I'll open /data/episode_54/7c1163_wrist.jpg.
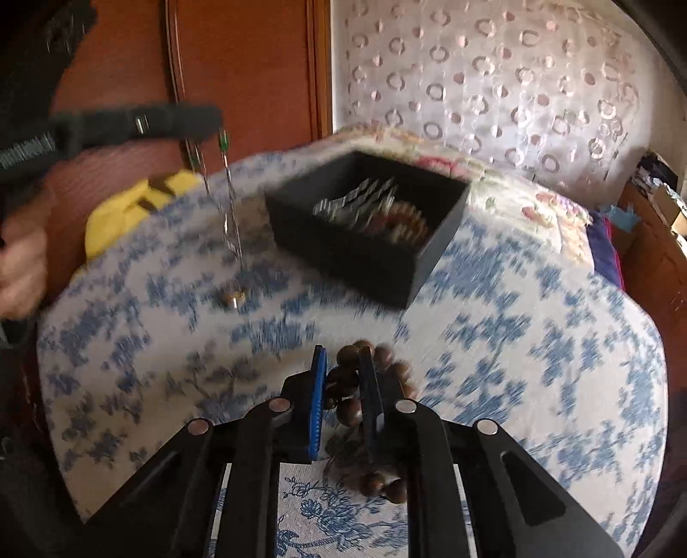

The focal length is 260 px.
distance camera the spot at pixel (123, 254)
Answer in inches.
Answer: I'd estimate 9.5 inches.
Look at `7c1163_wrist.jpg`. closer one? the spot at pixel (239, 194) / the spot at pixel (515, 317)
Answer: Looks like the spot at pixel (515, 317).
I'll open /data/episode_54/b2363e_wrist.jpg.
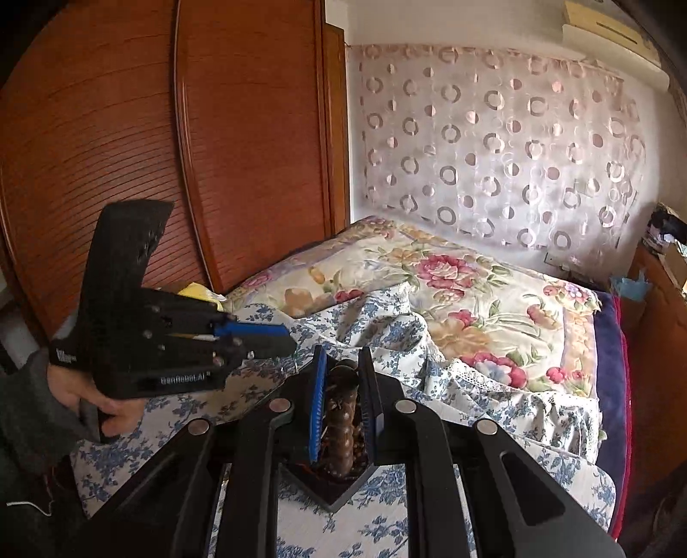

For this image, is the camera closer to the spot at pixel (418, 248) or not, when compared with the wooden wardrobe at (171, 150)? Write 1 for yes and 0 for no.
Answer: 0
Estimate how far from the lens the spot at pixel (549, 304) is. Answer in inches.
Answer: Roughly 33.3 inches.
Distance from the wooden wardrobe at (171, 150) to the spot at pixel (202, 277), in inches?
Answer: roughly 19.8 inches
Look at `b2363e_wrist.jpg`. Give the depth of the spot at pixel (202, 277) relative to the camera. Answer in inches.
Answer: 36.9 inches, roughly.
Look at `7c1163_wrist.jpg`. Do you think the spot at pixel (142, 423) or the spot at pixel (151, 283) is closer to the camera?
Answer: The closer one is the spot at pixel (142, 423).
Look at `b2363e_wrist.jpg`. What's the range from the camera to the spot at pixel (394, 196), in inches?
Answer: The depth is 82.9 inches.
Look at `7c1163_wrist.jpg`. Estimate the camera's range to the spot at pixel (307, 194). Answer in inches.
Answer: Roughly 8.9 inches from the viewpoint.
